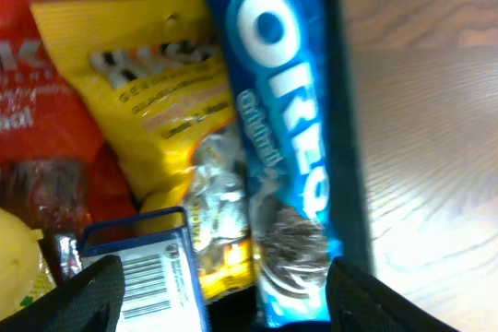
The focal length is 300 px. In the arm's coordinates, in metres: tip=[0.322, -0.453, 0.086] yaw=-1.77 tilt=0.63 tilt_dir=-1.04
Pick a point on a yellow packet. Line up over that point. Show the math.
Yellow packet: pixel (133, 54)
Where the gripper would land: (200, 257)
Error right in the picture ≈ -0.017 m
Error up in the picture ≈ 0.078 m
Picture right, in the arm's axes = (cos(yaw), sin(yaw)) = (cos(-1.77), sin(-1.77)) = (-0.198, -0.980)
Picture up, in the arm's axes = (-sin(yaw), cos(yaw)) = (0.980, -0.198)
Move = error right × picture right + error up × picture up = -0.017 × (-0.198, -0.980) + 0.078 × (0.980, -0.198) = (0.080, 0.001) m
Target = tip + move = (0.322, -0.453) + (0.080, 0.001) = (0.402, -0.452) m
Length of the move = √(0.080² + 0.001²) = 0.080 m
Lined up to begin with (within 0.02 m)? 0.080 ≥ 0.02, so no
